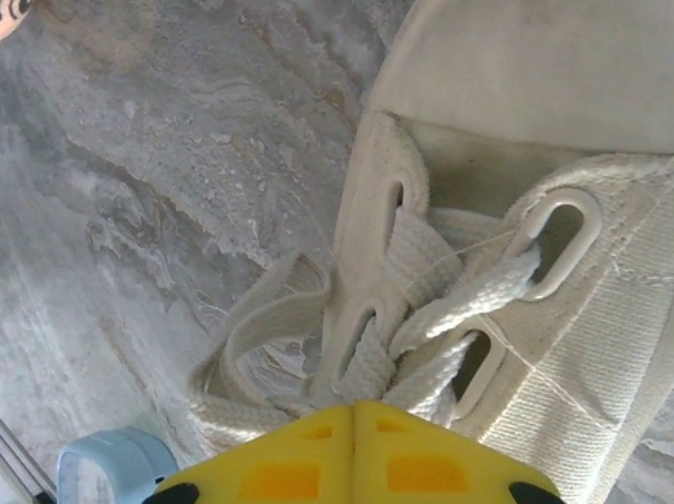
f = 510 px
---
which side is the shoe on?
right
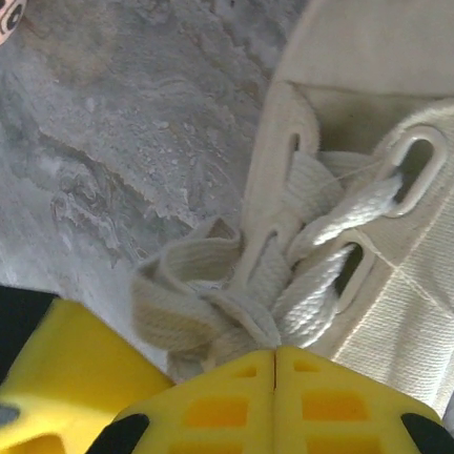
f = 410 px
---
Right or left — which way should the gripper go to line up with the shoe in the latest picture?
right
